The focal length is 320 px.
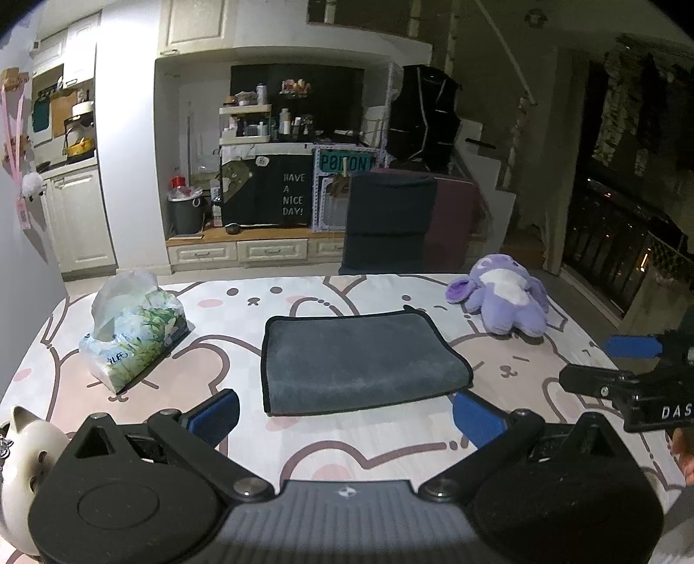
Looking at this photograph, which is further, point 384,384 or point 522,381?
point 522,381

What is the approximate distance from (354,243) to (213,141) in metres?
1.574

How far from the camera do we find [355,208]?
1.193 metres

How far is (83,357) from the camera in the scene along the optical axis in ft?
1.201

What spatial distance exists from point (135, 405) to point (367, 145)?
2140 millimetres

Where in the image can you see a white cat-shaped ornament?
(26, 460)

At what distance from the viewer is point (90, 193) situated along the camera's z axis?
1.555 m

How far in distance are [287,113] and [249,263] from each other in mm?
1040

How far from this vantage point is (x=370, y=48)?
1.413 meters

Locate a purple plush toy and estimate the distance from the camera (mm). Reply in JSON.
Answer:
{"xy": [507, 299], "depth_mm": 562}

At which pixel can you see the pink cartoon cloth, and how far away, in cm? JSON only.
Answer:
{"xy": [347, 438], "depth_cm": 38.0}

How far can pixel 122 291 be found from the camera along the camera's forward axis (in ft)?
1.302

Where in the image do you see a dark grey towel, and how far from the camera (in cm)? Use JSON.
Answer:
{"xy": [359, 360], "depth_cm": 47.9}

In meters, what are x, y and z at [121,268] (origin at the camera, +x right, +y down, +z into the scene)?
(-1.631, -0.349, 1.935)

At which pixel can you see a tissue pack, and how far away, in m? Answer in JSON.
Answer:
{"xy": [129, 339], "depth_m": 0.384}

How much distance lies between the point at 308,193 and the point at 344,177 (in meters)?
0.264

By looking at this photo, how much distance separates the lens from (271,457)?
34.8 cm

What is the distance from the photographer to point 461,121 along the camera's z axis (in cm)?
177.4

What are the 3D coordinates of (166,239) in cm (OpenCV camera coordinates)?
(-121.9, -52.8, 192.8)

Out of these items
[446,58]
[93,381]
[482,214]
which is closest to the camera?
[93,381]

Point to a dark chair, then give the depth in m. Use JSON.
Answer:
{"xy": [390, 226], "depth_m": 1.287}

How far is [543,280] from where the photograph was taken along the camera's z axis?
248.0 centimetres

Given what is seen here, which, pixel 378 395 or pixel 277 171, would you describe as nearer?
pixel 378 395
